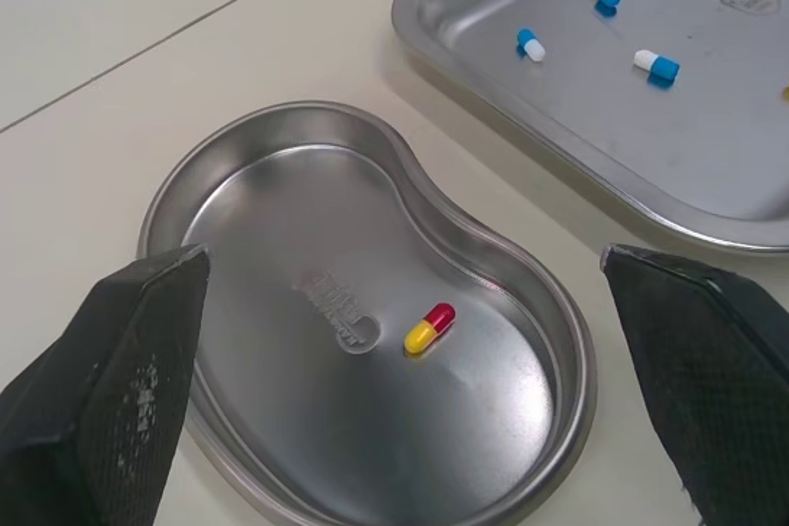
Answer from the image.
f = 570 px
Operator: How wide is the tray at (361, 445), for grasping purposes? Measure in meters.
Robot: 0.107 m
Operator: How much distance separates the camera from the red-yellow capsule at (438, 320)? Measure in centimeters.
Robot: 18.9 cm
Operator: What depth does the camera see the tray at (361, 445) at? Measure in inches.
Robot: 6.9 in
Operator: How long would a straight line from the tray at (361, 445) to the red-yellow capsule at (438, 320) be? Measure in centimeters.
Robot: 4.6 cm
